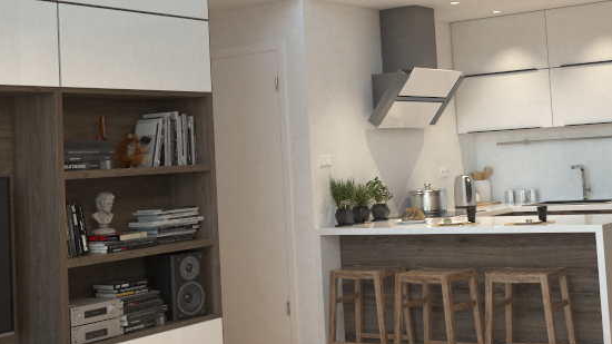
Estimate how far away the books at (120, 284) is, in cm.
491.0
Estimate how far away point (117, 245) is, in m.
4.809
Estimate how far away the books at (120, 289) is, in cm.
489.9
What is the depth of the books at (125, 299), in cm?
489.2
